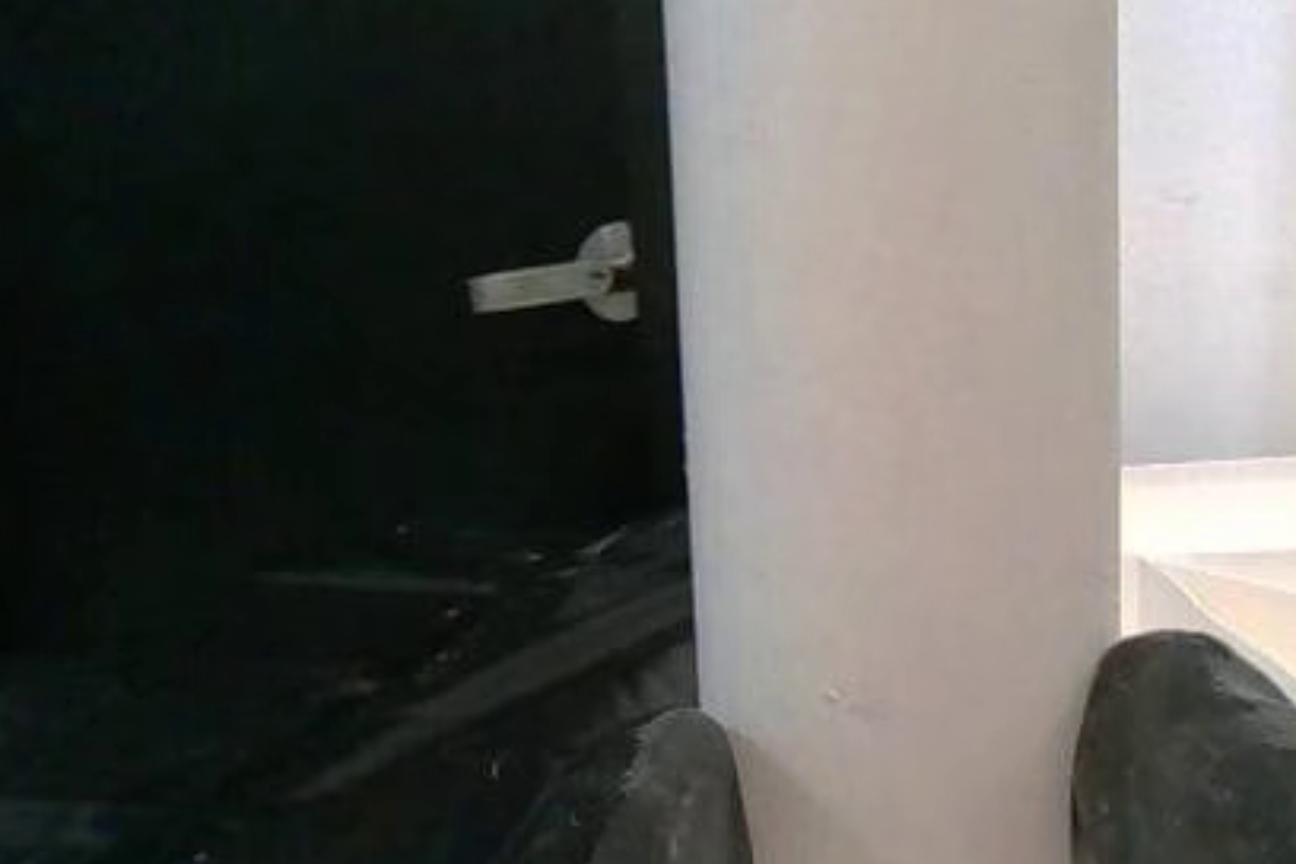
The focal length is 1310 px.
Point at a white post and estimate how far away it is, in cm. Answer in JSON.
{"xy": [887, 1], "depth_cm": 8.3}
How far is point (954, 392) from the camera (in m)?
0.089
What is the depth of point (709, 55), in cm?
9.3
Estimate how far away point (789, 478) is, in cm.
9.2
